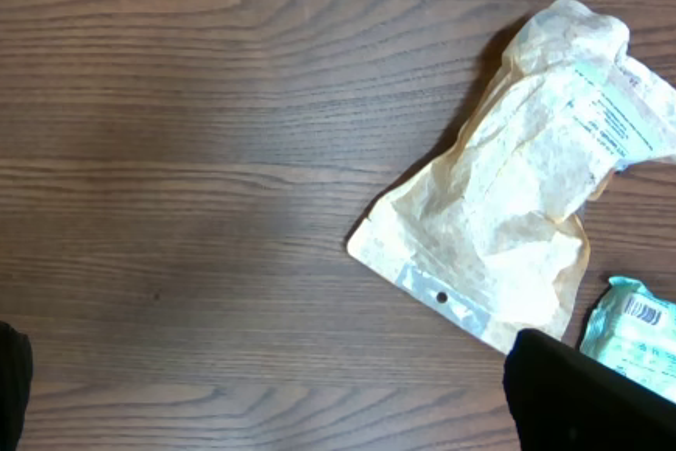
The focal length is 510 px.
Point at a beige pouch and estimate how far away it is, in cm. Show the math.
Location: (470, 235)
Edges: (426, 303), (648, 70)
Span in pixels = sqrt((648 - 426)^2 + (303 - 70)^2) = 322 px
Real span ≈ 20.9 cm
Distance from the camera = focal length * real span / span in pixels = 510 * 20.9 / 322 = 33.1 cm
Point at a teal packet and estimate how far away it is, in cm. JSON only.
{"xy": [650, 339], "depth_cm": 34.8}
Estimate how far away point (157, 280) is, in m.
0.36
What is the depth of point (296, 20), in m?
0.36
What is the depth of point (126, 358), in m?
0.37
